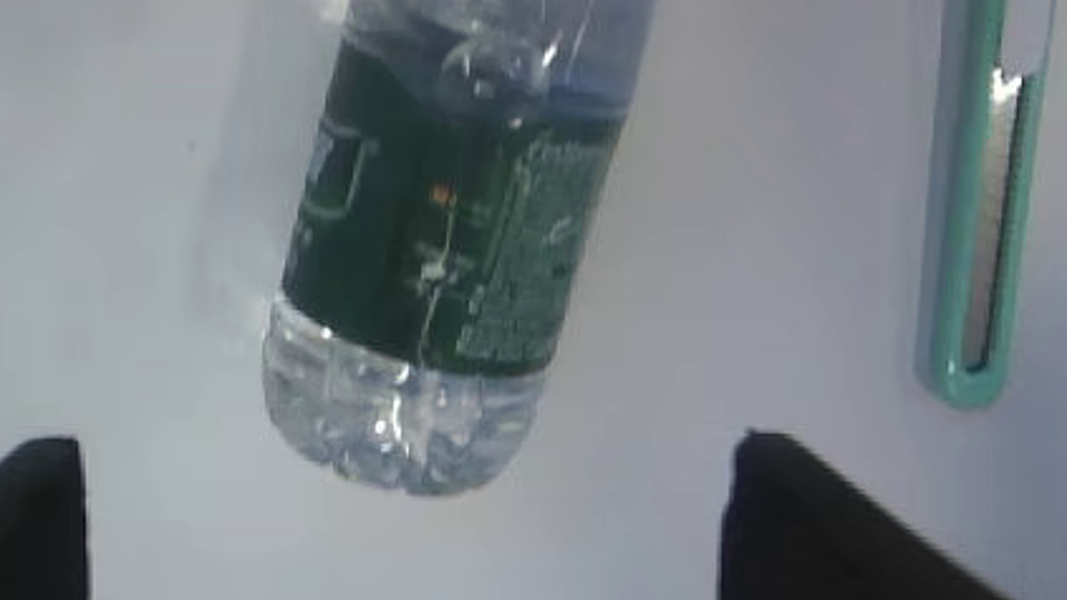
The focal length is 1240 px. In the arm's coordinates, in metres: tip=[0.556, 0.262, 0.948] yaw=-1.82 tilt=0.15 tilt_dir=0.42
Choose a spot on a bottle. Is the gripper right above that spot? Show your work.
Bottle: at (478, 94)
Spot straight below the gripper: (453, 213)
Error right in the picture ~ 0.004 m
Error up in the picture ~ 0.023 m
Picture right, in the arm's axes = (cos(yaw), sin(yaw)) = (cos(-1.82), sin(-1.82)) = (-0.247, -0.969)
Picture up, in the arm's axes = (-sin(yaw), cos(yaw)) = (0.969, -0.247)
Move = error right * picture right + error up * picture up = 0.004 * (-0.247, -0.969) + 0.023 * (0.969, -0.247) = (0.021, -0.010) m
New position = tip + move = (0.556, 0.262) + (0.021, -0.010) = (0.577, 0.252) m
Distance to move = sqrt(0.021**2 + (-0.010)**2) = 0.023 m
Lined up (within 0.02 m)? 0.023 >= 0.02, so no
